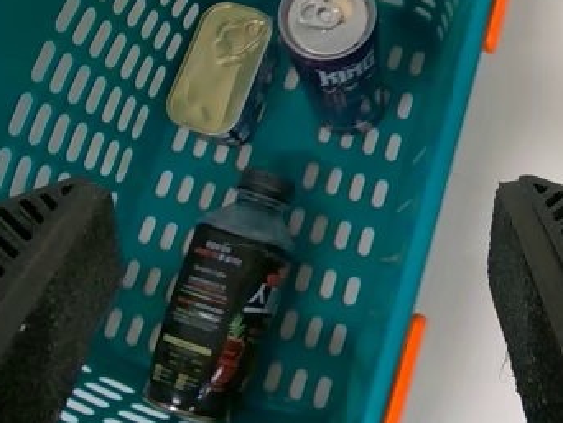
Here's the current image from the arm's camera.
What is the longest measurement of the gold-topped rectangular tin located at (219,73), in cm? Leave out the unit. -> 10.2
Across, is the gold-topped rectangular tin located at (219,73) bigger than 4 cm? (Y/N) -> Y
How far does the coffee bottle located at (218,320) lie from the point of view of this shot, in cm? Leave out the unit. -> 40.1
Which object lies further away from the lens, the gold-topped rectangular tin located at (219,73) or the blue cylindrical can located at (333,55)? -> gold-topped rectangular tin
